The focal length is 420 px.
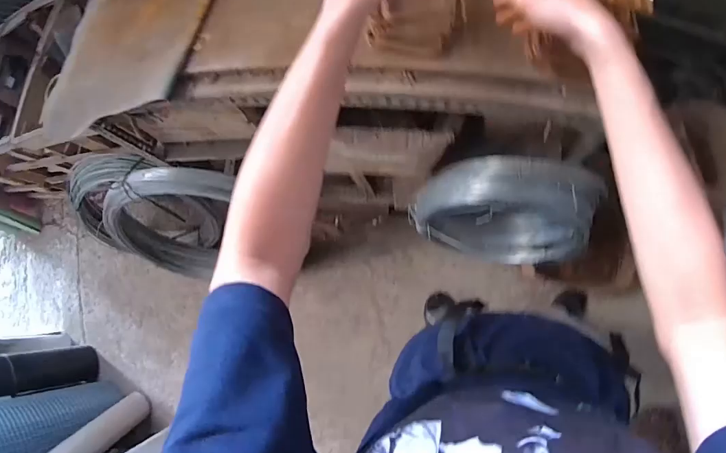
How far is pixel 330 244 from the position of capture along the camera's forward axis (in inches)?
61.11

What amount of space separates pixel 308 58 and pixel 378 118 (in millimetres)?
541

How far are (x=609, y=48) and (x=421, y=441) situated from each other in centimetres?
31.0

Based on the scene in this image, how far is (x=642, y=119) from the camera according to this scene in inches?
9.93

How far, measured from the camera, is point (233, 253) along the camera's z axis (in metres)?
0.29

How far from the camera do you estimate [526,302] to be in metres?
1.42

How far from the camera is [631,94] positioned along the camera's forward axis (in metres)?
0.26

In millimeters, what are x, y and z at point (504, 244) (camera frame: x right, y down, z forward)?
(321, 40, 927)

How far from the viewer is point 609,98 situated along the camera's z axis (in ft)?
0.90

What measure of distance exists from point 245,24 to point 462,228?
0.63 m

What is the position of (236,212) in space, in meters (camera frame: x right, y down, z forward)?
(-0.094, -0.011, 0.302)

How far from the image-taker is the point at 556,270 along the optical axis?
133.5cm

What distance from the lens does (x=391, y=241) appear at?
4.946 ft

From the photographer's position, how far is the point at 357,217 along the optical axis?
60.20 inches

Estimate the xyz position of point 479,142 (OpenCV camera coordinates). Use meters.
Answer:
(0.220, -0.164, 0.783)
